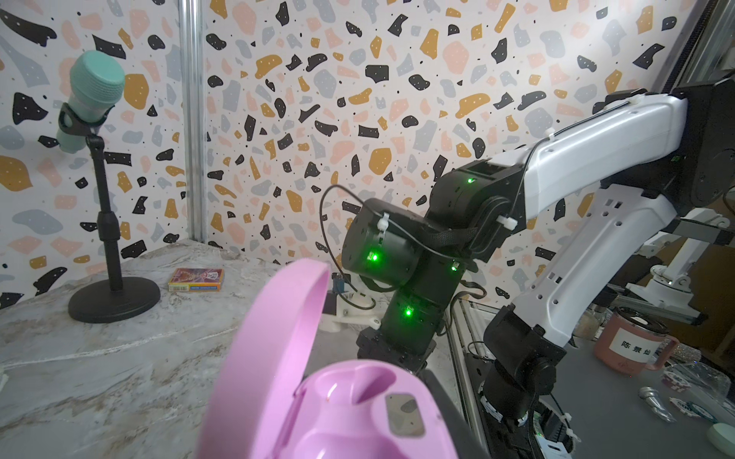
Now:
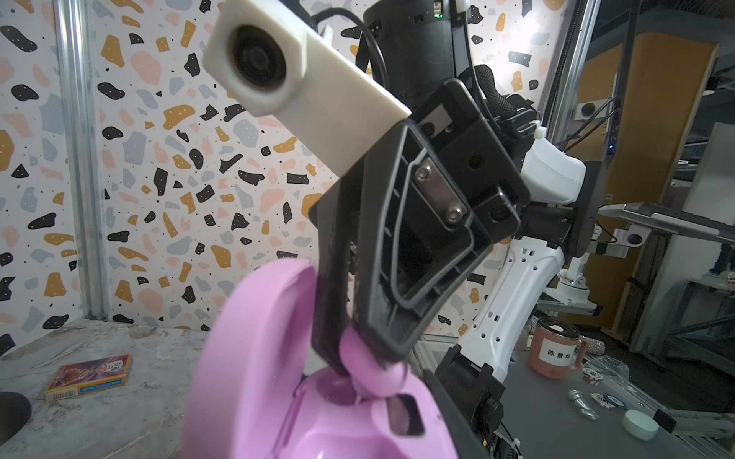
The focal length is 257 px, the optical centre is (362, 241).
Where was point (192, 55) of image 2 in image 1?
[283, 4]
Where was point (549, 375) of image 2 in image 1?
[619, 368]
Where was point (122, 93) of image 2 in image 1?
[224, 44]
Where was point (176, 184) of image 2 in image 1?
[262, 131]
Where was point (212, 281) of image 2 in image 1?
[285, 223]
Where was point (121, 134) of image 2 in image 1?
[221, 83]
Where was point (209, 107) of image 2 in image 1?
[294, 57]
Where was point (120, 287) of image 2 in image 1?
[215, 218]
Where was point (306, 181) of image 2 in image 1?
[376, 135]
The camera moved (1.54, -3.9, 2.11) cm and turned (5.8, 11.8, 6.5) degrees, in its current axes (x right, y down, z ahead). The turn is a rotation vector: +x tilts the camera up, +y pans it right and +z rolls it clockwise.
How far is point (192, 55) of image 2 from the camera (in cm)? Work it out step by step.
In image 1: (283, 4)
Lens distortion: small, but non-square pixels can throw off triangulation
Estimated depth: about 55.5 cm
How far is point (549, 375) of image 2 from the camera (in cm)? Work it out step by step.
In image 1: (619, 368)
Lens distortion: small, but non-square pixels can throw off triangulation
Estimated depth: about 59.3 cm
